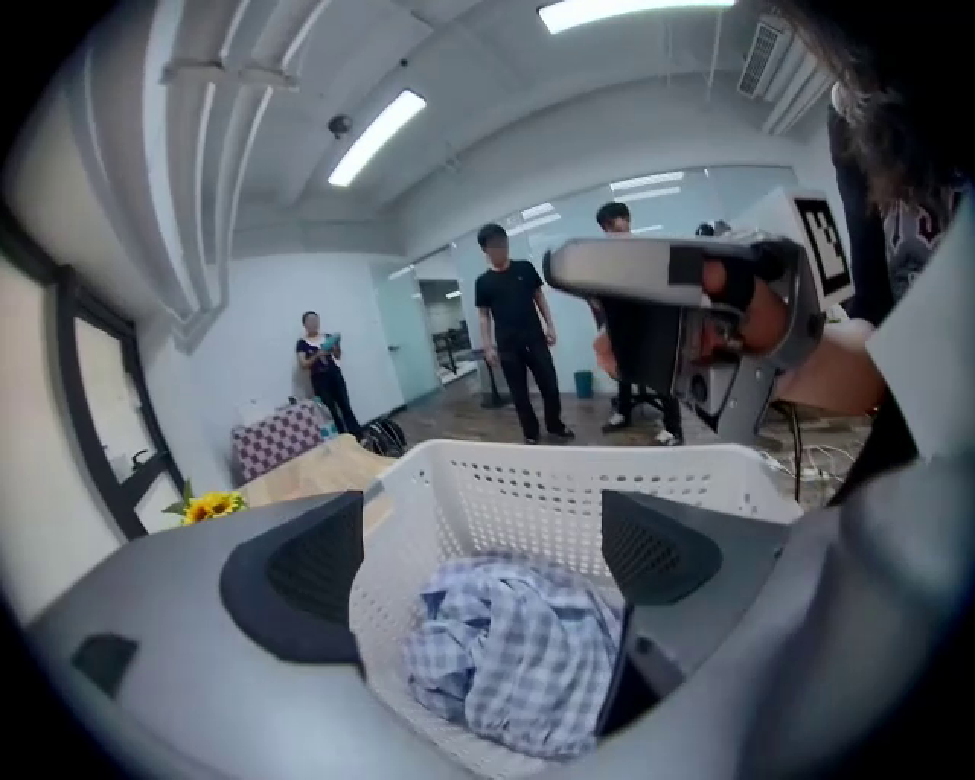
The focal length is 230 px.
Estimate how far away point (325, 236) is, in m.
2.358
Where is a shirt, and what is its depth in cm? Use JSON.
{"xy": [506, 291], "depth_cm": 156.1}
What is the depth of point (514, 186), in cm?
221.7
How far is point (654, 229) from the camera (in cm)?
178.4
